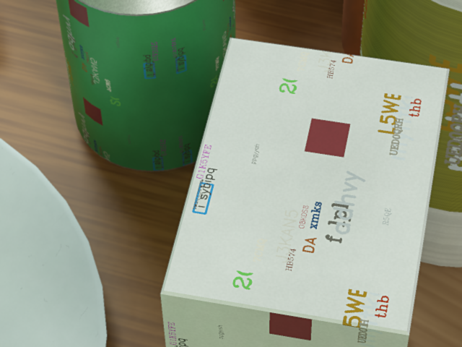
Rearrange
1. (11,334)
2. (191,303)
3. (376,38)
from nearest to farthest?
(191,303) < (376,38) < (11,334)

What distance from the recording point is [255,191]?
1.445 feet

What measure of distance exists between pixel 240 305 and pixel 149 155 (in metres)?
0.230

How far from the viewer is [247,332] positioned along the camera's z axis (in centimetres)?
42.8

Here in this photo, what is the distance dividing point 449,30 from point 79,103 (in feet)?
0.627

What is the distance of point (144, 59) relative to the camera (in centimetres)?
58.9

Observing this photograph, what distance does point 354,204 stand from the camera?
437 millimetres

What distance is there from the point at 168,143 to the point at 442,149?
130 millimetres

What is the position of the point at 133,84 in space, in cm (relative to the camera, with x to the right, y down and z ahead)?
(-4.0, -3.6, 60.1)

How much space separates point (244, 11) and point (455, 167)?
0.181m

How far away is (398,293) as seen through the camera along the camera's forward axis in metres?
0.419

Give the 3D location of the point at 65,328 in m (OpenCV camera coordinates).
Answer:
(-0.066, 0.062, 0.590)

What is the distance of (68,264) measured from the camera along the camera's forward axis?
0.606 metres

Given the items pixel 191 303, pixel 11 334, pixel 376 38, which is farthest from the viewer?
pixel 11 334

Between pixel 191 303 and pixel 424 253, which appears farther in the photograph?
pixel 424 253

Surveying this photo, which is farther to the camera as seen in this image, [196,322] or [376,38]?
[376,38]

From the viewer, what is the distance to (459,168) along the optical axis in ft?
1.860

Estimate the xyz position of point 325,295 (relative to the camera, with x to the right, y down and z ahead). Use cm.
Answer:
(2.7, 3.5, 41.9)

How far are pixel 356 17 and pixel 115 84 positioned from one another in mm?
123

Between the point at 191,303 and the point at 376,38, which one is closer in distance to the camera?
the point at 191,303

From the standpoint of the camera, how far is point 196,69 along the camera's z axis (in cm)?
60.4

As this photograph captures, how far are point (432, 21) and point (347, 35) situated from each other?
172mm

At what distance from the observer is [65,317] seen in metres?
0.592
